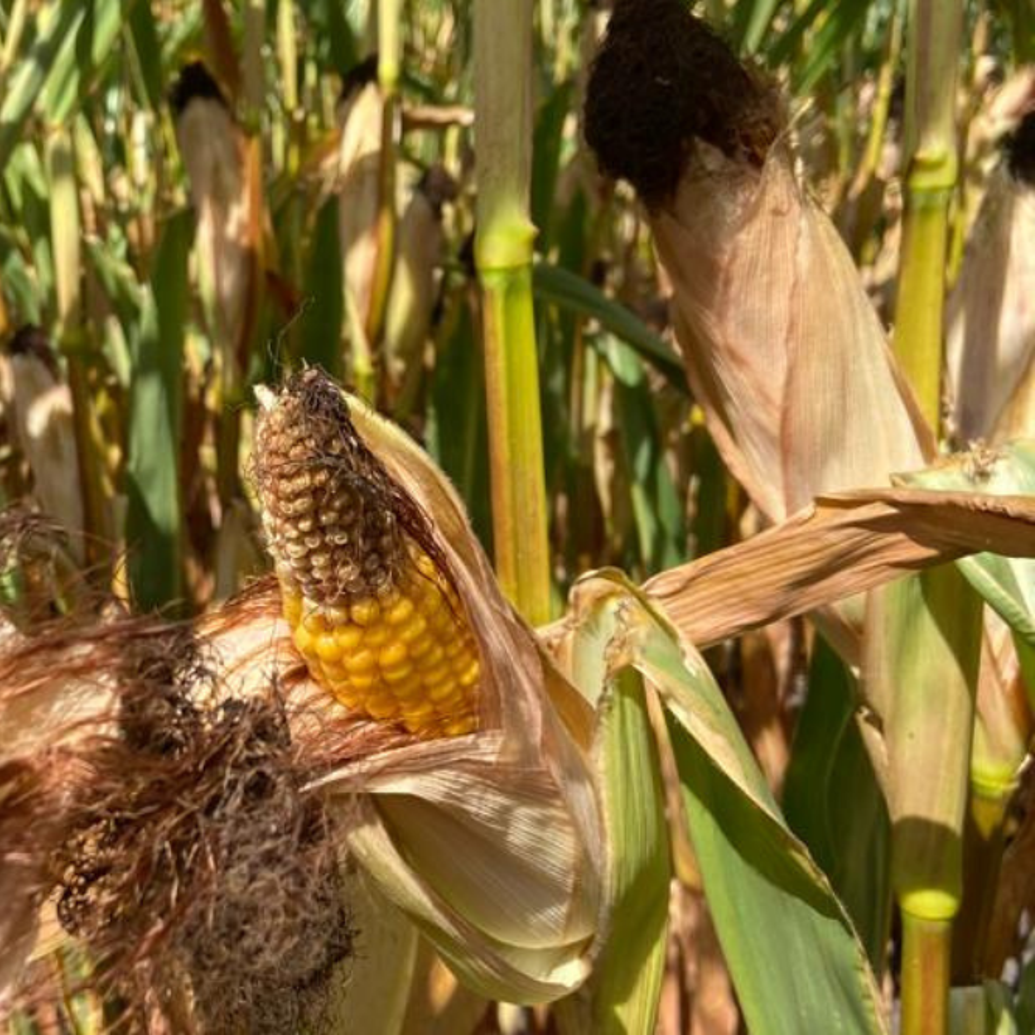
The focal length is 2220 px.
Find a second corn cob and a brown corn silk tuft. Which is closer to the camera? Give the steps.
Second corn cob: at (361, 569), depth ≈ 56.7 cm
Brown corn silk tuft: at (109, 815), depth ≈ 50.1 cm
Depths: 50.1 < 56.7
Closer: brown corn silk tuft
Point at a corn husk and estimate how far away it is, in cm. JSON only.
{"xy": [479, 790], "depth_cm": 56.5}
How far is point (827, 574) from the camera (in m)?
0.611
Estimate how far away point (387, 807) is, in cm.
57.6
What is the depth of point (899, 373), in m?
0.669
